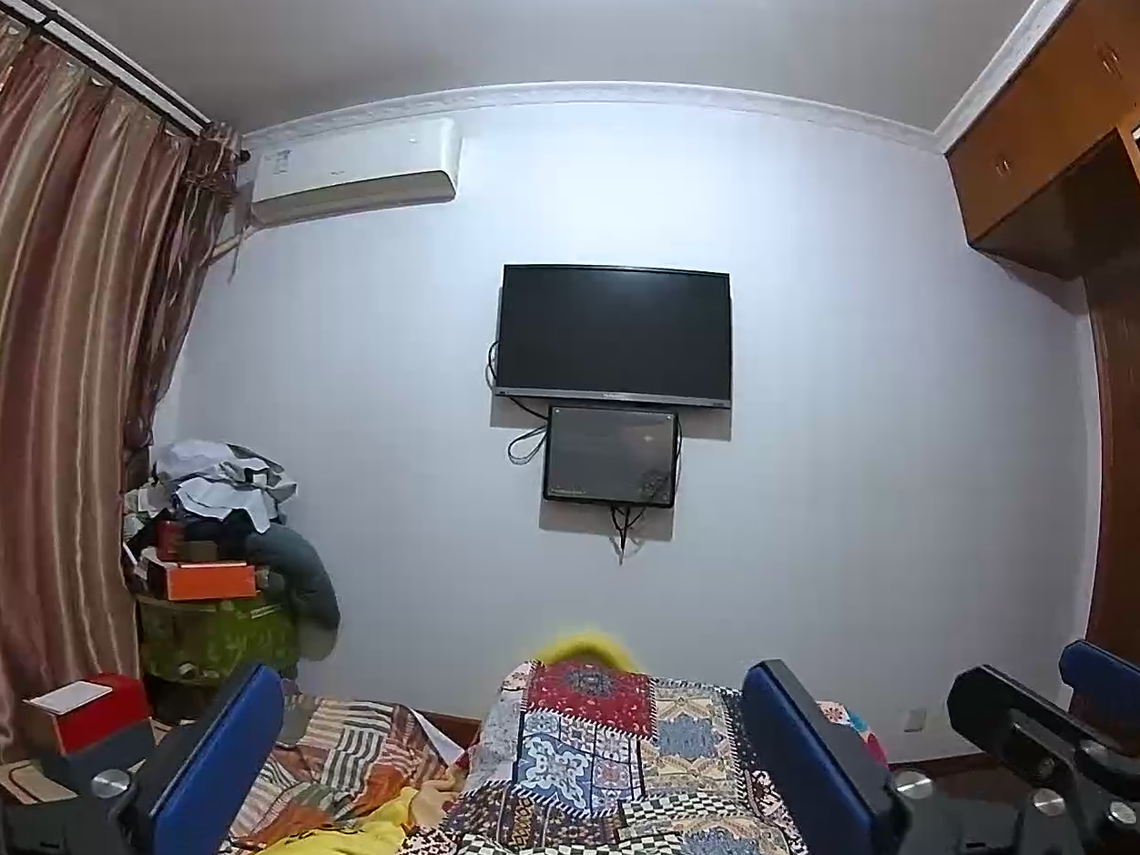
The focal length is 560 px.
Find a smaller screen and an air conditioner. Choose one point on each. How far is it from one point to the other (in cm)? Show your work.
Smaller screen: at (610, 455), depth ≈ 164.0 cm
Air conditioner: at (356, 171), depth ≈ 171.9 cm
Gap in the image plane ≈ 137.1 cm
Depth gap = 171.9 − 164.0 = 7.9 cm
Straight-line distance = √(gap in the image plane² + depth gap²) = √(137.1² + 7.9²) = 137.3 cm
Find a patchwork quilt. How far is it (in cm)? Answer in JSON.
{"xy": [647, 831], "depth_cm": 62.2}
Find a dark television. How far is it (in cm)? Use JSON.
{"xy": [613, 335], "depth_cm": 164.1}
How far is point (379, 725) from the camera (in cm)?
117.2
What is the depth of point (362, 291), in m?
1.86
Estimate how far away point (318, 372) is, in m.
1.89
